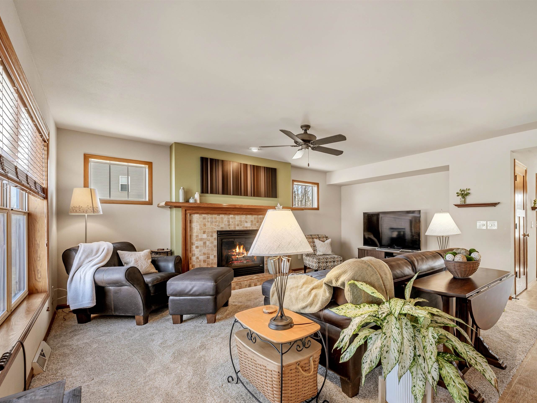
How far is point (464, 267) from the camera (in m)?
1.83
